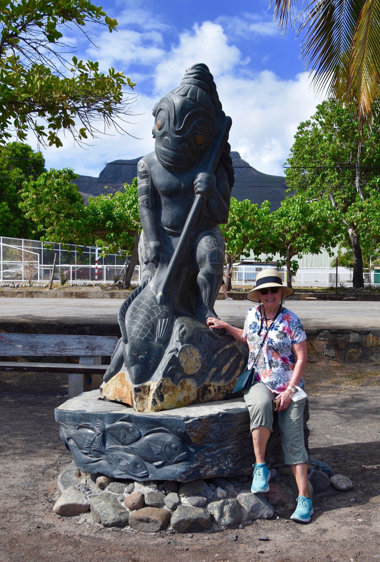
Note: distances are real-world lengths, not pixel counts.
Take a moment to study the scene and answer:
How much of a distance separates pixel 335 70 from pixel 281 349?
6114mm

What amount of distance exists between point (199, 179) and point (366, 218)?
47.8 feet

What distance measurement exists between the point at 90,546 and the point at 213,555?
64 centimetres

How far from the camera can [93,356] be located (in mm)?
5746

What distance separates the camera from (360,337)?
723cm

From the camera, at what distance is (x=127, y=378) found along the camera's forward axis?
3.21m

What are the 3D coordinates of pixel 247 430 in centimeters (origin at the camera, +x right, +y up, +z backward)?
(35, -92, -294)

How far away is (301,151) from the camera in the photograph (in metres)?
21.6

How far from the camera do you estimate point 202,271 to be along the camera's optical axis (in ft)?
11.0

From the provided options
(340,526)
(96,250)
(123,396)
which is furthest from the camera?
(96,250)

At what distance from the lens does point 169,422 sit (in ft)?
9.23

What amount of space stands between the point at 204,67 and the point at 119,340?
2094 mm

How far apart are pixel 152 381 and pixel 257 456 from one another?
0.78 meters

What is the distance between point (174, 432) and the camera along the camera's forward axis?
2.81m

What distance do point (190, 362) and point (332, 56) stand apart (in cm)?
637

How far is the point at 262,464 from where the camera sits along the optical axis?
2.79 m

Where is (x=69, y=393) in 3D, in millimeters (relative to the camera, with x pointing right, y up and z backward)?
(-1356, -1261, -5391)

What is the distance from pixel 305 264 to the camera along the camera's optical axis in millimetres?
35875

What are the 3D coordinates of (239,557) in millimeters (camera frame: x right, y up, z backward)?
(246, -1385, -2400)

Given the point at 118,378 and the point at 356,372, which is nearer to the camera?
the point at 118,378

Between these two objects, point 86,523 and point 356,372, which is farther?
point 356,372

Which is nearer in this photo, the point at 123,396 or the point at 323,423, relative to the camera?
the point at 123,396

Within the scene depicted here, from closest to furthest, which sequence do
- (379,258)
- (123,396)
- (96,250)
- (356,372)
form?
(123,396) < (356,372) < (96,250) < (379,258)
